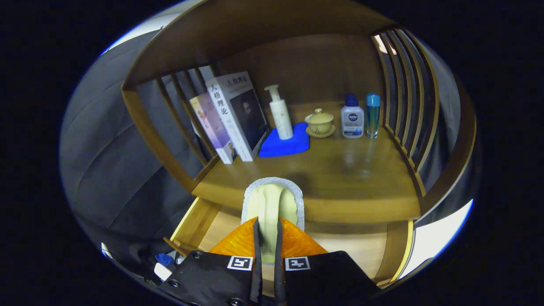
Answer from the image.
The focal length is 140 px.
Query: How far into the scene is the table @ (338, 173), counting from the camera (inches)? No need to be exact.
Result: 11 in.
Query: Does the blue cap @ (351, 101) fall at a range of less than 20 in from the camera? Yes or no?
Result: Yes.
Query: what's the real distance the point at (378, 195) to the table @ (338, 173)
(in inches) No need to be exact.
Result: 4 in.
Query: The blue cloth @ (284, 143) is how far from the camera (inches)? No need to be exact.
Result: 15 in.
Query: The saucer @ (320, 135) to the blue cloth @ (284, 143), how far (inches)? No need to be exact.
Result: 4 in.
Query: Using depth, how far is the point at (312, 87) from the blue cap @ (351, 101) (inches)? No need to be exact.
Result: 5 in.
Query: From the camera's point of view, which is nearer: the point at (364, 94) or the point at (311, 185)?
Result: The point at (311, 185).
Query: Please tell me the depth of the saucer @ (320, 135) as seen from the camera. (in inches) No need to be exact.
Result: 15 in.
